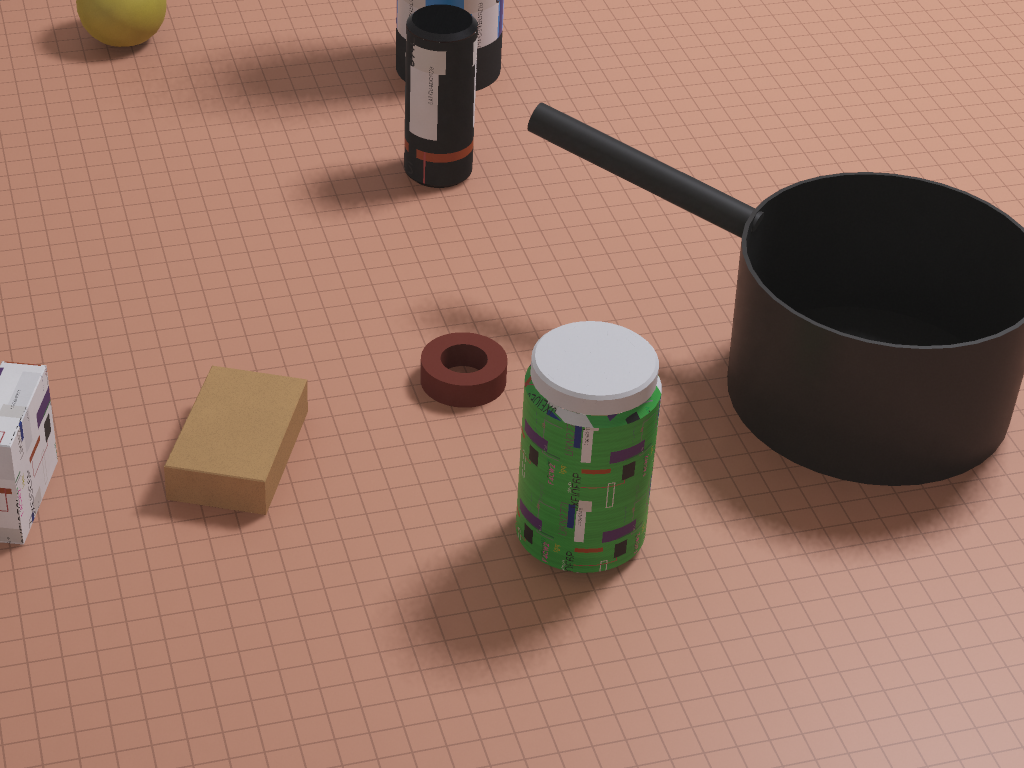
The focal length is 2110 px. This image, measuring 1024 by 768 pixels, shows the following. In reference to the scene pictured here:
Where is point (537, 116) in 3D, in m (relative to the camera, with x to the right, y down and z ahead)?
(0.017, -0.183, 1.441)

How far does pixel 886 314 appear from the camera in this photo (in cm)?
151.2

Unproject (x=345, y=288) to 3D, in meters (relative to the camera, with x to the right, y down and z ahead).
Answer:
(-0.120, -0.069, 1.514)

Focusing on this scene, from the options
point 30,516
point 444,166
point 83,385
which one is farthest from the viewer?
point 444,166

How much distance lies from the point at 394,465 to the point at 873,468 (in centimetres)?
31.0

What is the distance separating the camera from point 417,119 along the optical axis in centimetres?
158.5

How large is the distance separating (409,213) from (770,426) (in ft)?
1.177

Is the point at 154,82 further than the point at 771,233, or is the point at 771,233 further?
the point at 154,82

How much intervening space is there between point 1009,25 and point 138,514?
3.141ft

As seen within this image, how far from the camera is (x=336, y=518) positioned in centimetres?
132.3

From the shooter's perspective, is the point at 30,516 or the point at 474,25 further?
the point at 474,25

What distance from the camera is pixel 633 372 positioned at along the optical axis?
122.4cm

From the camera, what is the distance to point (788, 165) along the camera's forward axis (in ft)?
5.478

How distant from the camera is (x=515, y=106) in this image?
1721mm

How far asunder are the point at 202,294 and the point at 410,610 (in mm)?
350

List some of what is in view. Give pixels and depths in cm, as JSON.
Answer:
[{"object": "jar", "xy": [587, 446], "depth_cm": 122.3}]

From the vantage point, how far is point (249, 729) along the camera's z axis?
3.880 ft

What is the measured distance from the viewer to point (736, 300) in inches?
55.20
